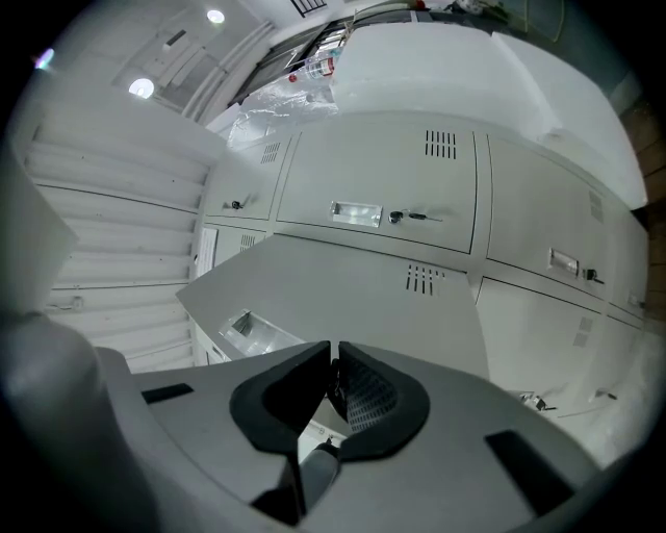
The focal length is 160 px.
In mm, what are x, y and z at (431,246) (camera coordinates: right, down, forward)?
(163, -35, 242)

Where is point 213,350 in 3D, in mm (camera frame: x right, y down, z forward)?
(-519, 357, 525)

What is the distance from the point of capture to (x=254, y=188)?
41.5 cm

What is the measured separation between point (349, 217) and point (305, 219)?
0.336ft

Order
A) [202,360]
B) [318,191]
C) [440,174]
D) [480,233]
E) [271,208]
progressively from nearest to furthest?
[480,233] < [440,174] < [318,191] < [271,208] < [202,360]

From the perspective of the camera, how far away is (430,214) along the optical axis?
242mm

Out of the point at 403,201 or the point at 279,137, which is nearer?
the point at 403,201

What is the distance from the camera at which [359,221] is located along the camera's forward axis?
292mm

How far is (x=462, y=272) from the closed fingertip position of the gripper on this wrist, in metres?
0.257

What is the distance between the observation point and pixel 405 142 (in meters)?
0.253

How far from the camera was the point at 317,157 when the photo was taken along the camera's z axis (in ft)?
1.082

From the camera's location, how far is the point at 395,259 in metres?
0.264

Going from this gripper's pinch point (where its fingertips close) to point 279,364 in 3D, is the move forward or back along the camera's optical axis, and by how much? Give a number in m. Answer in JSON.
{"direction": "back", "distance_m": 0.034}

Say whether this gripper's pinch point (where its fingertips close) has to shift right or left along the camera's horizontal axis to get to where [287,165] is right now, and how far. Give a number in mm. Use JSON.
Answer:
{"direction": "left", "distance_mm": 120}

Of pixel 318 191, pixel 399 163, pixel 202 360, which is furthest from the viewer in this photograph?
pixel 202 360

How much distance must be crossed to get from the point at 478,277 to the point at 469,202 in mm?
130

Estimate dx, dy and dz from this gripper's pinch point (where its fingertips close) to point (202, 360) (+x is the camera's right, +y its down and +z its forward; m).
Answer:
(-1.547, 1.046, 1.237)

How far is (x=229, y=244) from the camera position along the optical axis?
18.05 inches

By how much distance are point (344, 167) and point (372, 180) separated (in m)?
0.071

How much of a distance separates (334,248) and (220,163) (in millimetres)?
691

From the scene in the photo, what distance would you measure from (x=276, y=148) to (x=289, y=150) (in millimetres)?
64

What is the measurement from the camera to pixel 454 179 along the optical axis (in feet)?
0.728

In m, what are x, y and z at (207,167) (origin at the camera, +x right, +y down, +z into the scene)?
(-1.309, -1.021, 1.185)

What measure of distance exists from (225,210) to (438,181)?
2.066 feet

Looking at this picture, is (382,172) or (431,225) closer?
(431,225)

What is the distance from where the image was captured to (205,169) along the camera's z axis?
1176mm

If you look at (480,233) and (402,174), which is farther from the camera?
(402,174)
